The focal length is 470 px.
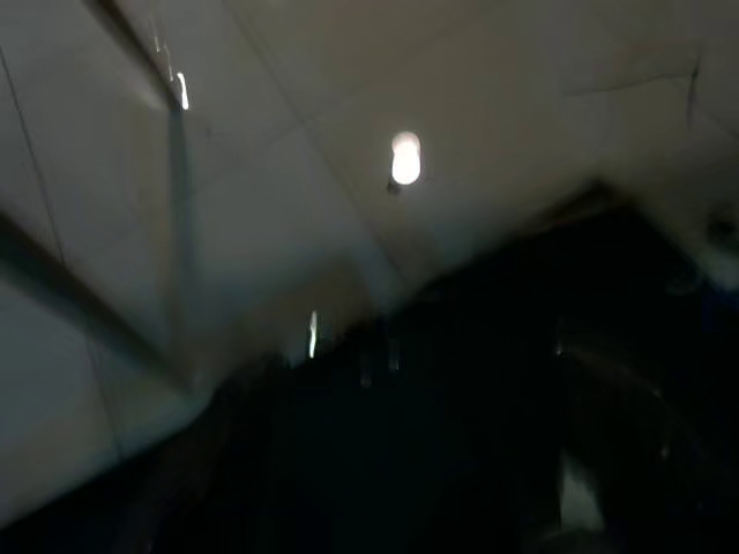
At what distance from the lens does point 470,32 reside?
931 millimetres

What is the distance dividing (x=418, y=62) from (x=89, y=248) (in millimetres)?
754

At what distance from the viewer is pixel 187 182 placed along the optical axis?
0.939 metres

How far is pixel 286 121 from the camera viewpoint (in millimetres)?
946

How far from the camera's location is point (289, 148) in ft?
3.044

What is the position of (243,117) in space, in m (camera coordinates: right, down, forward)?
(-0.273, -0.334, 0.967)

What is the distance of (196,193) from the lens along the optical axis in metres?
0.929

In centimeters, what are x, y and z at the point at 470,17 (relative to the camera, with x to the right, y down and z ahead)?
(19.1, -52.4, 93.8)

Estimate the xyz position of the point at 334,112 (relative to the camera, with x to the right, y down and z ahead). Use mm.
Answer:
(-82, -332, 935)

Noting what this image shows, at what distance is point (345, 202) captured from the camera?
2.898ft

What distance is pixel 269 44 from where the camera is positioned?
1.005 metres

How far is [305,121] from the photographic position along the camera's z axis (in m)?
0.940

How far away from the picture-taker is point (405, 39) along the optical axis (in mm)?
951
